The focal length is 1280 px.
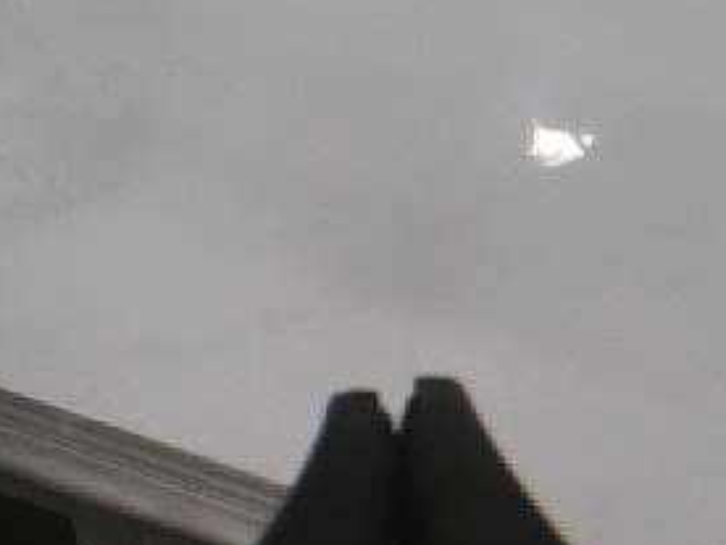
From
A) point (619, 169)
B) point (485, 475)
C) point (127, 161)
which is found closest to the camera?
point (485, 475)

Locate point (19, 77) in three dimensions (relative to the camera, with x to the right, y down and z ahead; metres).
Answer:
(-0.085, -0.048, 0.318)

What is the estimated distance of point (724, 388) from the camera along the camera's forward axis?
29.1 centimetres

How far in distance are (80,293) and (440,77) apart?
10.6cm

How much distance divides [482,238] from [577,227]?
22 mm

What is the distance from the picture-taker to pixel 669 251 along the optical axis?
28.8 centimetres

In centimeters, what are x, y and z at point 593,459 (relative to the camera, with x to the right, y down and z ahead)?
(5.3, 4.3, 30.2)

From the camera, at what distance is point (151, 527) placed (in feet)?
1.087

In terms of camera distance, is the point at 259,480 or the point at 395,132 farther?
the point at 259,480

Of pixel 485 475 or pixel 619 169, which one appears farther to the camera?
pixel 619 169

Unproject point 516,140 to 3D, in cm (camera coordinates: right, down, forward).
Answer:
(3.5, -3.0, 29.1)

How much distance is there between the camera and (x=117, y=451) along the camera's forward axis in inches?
12.95

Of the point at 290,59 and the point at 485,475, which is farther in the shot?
the point at 290,59

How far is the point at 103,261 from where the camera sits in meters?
0.321

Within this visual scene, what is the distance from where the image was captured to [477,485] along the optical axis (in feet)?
0.315

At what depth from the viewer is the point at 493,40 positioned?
0.288m

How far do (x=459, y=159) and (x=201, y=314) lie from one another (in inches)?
2.94

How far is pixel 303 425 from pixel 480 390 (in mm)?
44

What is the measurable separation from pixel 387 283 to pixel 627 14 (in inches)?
3.28

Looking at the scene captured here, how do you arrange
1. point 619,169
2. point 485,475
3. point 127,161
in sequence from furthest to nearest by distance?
point 127,161 > point 619,169 > point 485,475

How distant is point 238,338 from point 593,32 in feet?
0.368

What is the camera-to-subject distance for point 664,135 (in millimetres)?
283

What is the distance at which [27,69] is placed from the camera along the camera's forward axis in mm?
317
